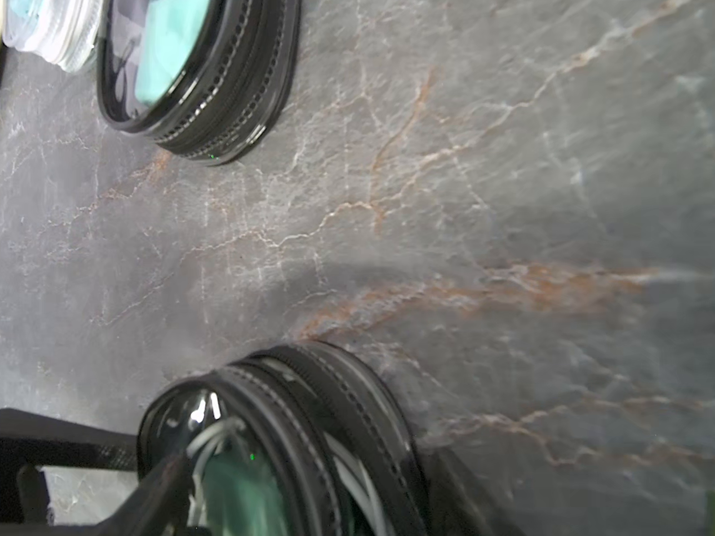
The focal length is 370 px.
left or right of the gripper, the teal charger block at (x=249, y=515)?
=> left
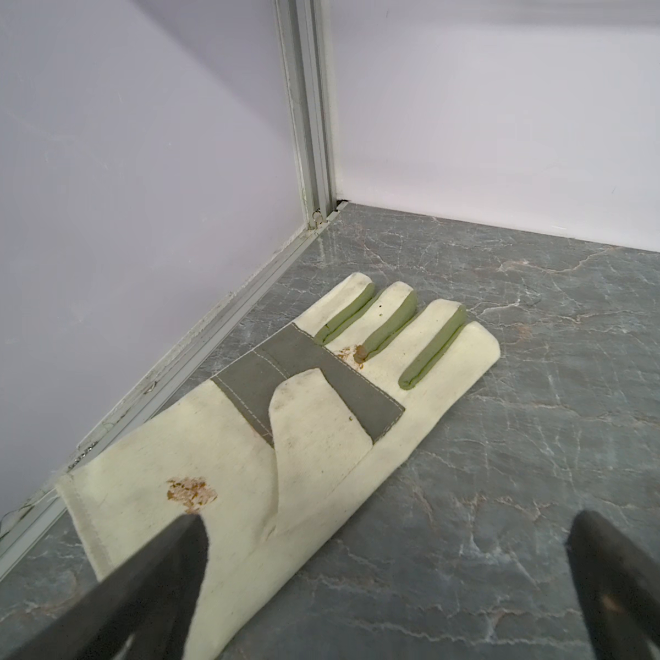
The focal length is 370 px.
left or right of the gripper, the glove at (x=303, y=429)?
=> left
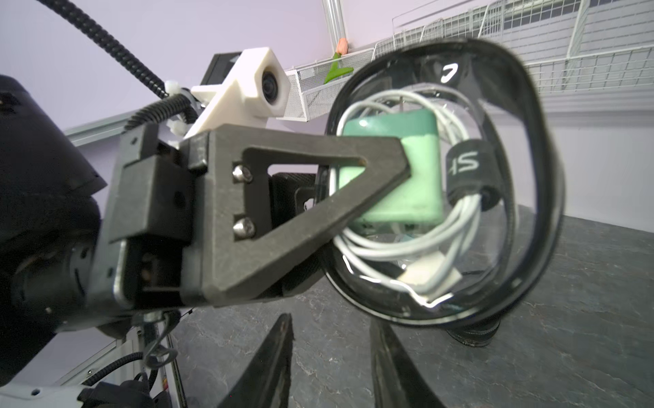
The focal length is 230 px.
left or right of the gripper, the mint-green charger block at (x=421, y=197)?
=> right
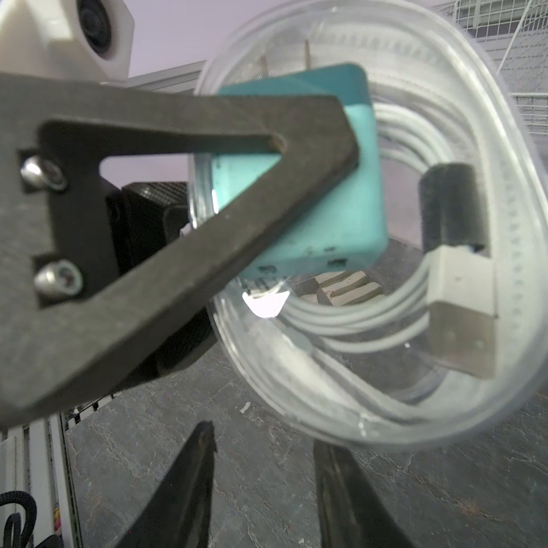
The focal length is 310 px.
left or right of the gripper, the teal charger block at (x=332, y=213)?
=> right
